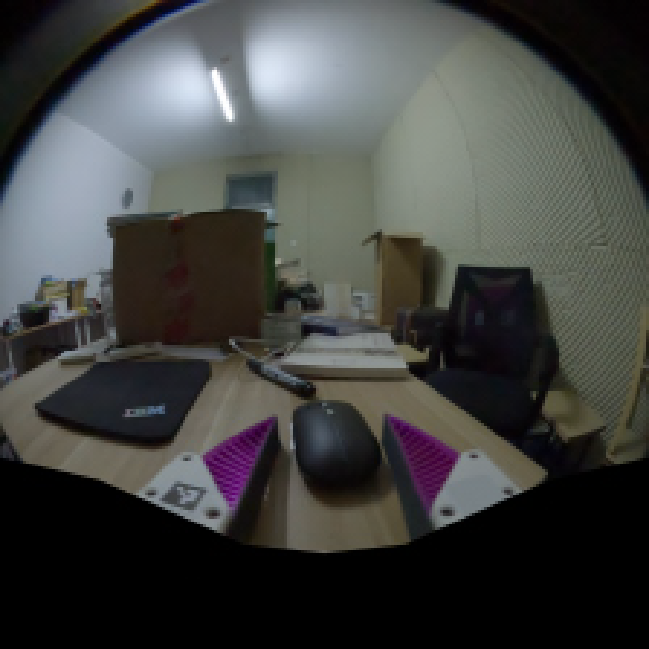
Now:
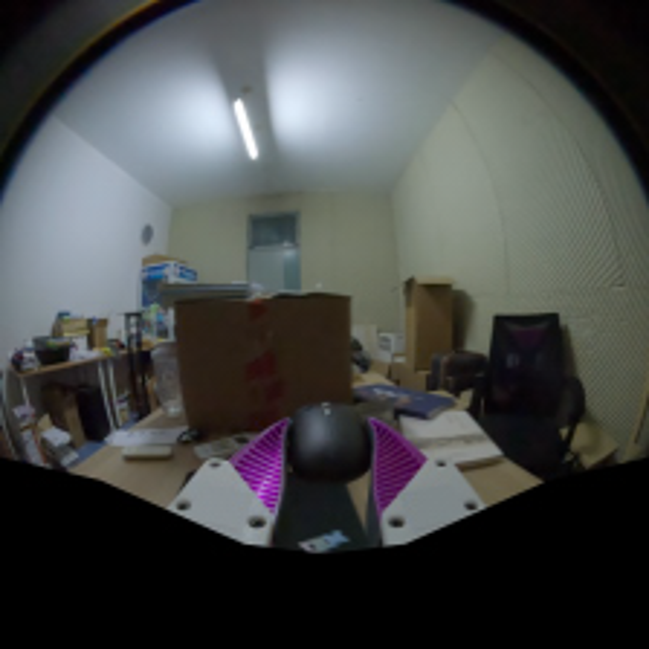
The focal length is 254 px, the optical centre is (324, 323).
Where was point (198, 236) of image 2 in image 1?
[176, 198]
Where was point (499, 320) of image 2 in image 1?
[463, 270]
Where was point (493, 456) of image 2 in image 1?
[394, 370]
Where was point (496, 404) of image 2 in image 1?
[458, 358]
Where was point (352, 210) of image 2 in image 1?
[330, 170]
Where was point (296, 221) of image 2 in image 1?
[274, 181]
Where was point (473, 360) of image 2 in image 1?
[438, 314]
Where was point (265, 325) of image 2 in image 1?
[181, 240]
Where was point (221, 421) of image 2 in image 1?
[143, 336]
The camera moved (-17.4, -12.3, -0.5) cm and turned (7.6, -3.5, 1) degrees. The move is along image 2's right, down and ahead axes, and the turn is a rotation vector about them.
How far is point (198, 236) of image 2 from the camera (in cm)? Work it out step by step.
Match in image 1: (176, 198)
Lens distortion: too large to triangulate
Depth ≈ 376.9 cm
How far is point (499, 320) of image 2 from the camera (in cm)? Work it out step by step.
Match in image 1: (463, 270)
Lens distortion: too large to triangulate
Depth ≈ 118.3 cm
